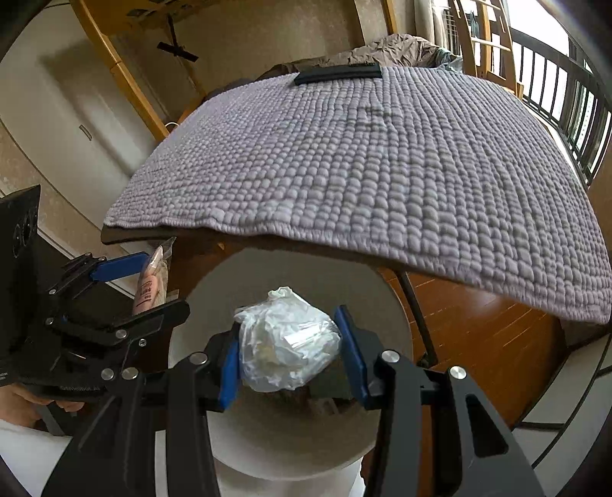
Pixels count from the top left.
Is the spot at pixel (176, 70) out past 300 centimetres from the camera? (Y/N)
N

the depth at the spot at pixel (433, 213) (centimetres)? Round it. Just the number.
15

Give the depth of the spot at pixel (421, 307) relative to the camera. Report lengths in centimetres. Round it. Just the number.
90

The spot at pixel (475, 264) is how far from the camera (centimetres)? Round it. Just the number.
12

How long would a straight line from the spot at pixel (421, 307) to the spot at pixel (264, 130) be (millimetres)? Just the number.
940

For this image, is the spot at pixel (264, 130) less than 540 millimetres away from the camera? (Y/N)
Y

